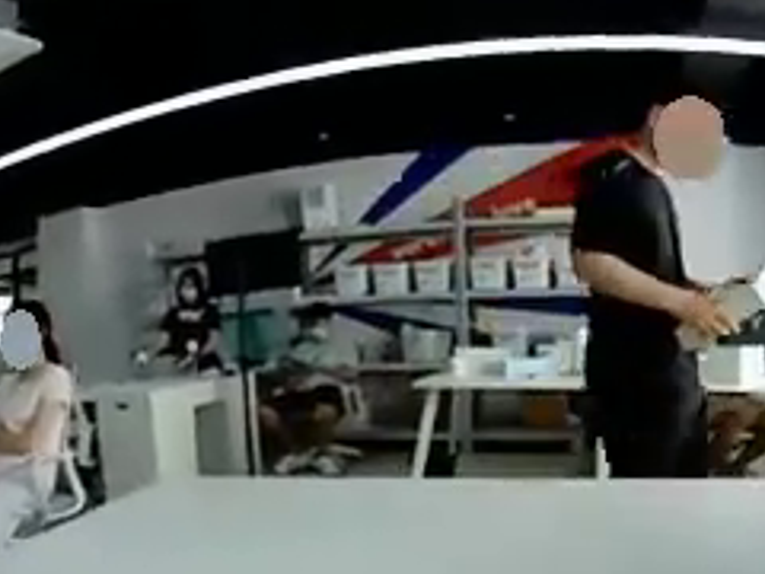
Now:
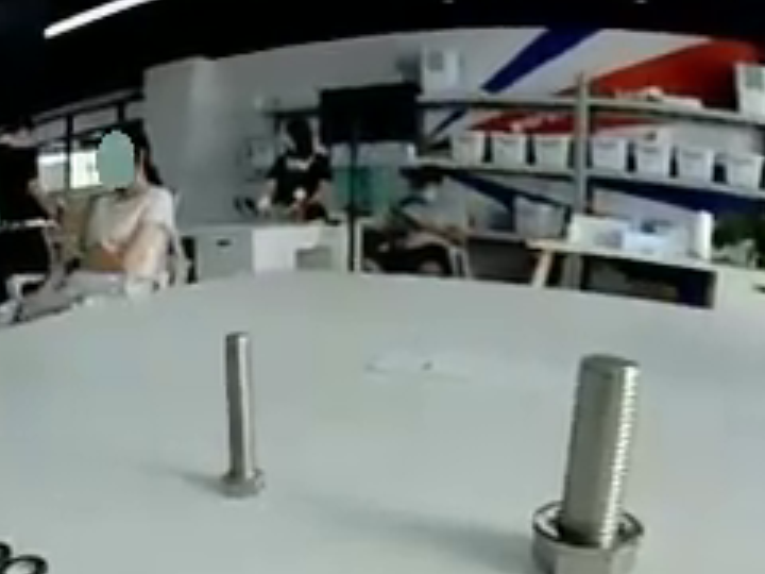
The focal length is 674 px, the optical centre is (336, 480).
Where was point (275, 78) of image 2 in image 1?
[163, 222]
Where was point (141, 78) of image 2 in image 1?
[35, 227]
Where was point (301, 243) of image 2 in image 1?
[197, 400]
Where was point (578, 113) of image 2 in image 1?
[456, 236]
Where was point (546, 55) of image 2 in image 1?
[422, 179]
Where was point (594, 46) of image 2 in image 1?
[467, 165]
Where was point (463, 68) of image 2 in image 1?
[342, 201]
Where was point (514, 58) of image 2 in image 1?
[391, 186]
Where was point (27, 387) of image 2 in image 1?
out of view
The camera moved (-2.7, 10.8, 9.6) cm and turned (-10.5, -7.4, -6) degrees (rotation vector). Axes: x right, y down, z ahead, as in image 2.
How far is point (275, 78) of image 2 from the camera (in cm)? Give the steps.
Same point in image 1: (163, 222)
Lens distortion: too large to triangulate
Depth: about 450.5 cm
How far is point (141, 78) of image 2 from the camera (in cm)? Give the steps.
Same point in image 1: (35, 227)
Lens distortion: too large to triangulate
Depth: about 466.9 cm
